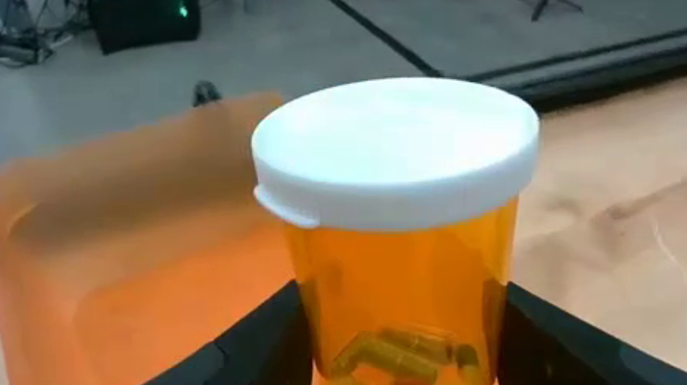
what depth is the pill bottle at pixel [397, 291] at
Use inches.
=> Around 2.9 in.
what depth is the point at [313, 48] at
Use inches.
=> Around 103.6 in.
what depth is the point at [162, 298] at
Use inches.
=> Around 8.8 in.
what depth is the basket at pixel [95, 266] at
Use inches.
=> Around 9.0 in.
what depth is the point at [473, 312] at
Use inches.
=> Around 3.2 in.
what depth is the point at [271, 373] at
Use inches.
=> Around 2.8 in.
